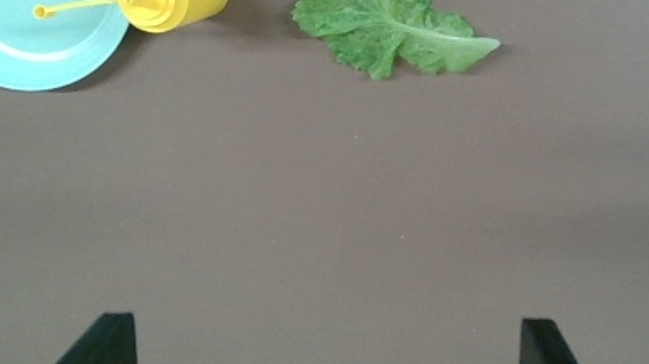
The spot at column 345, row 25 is 2.1 cm above the table.
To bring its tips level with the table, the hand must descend 43.4 cm.
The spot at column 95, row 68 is 2.2 cm above the table.
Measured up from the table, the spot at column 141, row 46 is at 0.0 cm.
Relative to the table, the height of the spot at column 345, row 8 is 1.6 cm.
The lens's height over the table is 58.3 cm.
